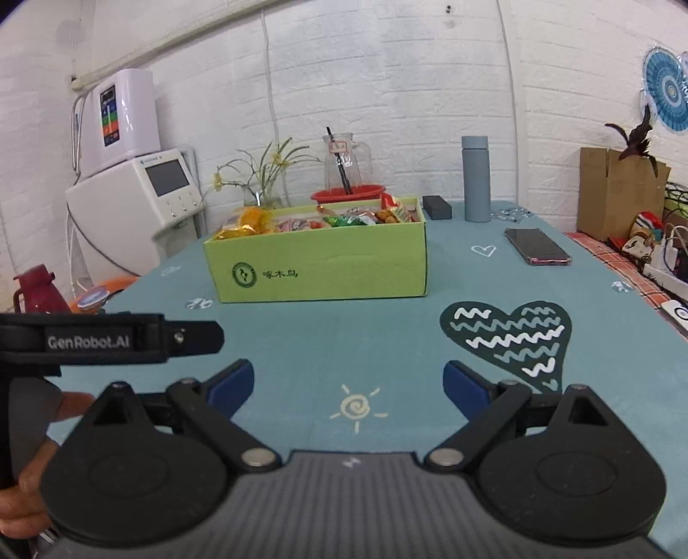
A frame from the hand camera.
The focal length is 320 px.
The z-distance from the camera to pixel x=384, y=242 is 14 inches.
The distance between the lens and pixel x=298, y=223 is 18 inches.
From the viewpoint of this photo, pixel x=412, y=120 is 30 inches away.
